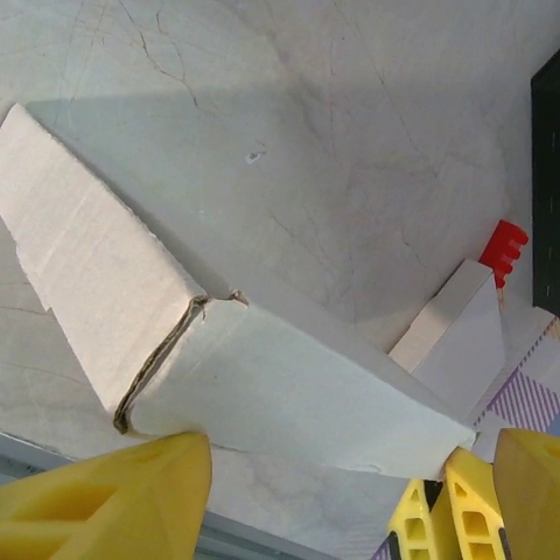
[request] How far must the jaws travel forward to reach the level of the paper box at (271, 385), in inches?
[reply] 0.5 in
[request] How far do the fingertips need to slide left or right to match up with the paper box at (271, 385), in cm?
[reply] Left: 1.7 cm
